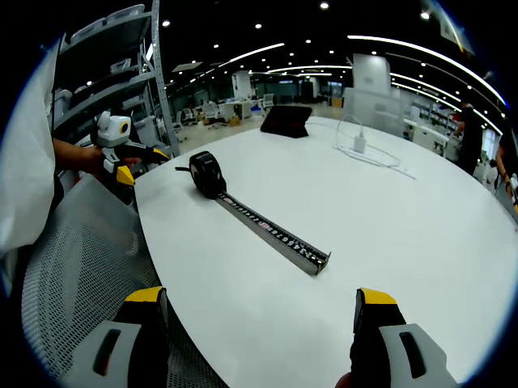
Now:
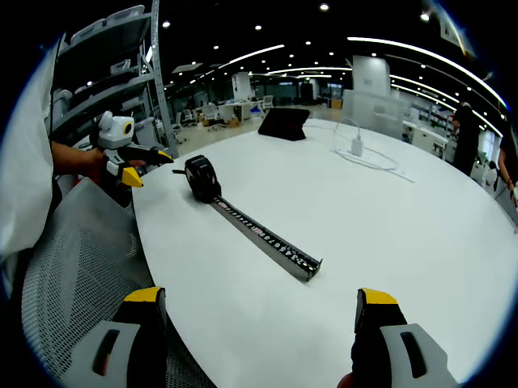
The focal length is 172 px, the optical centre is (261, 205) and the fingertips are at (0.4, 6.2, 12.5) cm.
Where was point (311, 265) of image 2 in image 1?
[320, 258]
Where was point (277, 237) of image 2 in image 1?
[284, 231]
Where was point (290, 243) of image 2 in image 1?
[298, 237]
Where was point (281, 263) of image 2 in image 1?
[289, 257]
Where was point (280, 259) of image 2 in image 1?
[288, 253]
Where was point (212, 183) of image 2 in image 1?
[217, 178]
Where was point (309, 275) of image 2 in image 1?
[318, 268]
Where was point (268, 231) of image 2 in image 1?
[275, 226]
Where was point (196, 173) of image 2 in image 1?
[201, 168]
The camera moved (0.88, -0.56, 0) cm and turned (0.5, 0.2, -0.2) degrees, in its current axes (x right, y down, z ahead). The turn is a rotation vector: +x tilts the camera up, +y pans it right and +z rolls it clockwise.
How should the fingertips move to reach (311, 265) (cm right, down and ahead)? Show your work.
Same point in image 1: (320, 258)
Lens distortion: small
Corrected for the turn = (320, 258) rotated by (-0.5, -0.2, 0.2) degrees = (319, 260)
Parallax in x = 319 − 311 = 8 px, too small to triangulate
Estimated depth ≈ 18.4 cm
Right of the camera ≈ 5.8 cm
Down from the camera ≈ 7.0 cm
Offset = (right, down, depth) − fingertips = (5.8, 7.0, 18.4) − (0.4, 6.2, 12.5) = (5.4, 0.8, 5.9) cm
Between the fingers? no
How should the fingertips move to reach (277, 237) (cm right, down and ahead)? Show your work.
Same point in image 1: (284, 231)
Lens distortion: small
Corrected for the turn = (284, 231) rotated by (-0.5, -0.2, 0.2) degrees = (283, 233)
Parallax in x = 283 − 277 = 6 px, too small to triangulate
Estimated depth ≈ 22.9 cm
Right of the camera = (x − centre x) × depth ÷ focal length = (277 − 261) × 22.9 ÷ 172 = 2.1 cm
Down from the camera = (y − centre y) × depth ÷ focal length = (237 − 205) × 22.9 ÷ 172 = 4.3 cm
Offset = (right, down, depth) − fingertips = (2.1, 4.3, 22.9) − (0.4, 6.2, 12.5) = (1.7, -1.9, 10.4) cm
Between the fingers? no
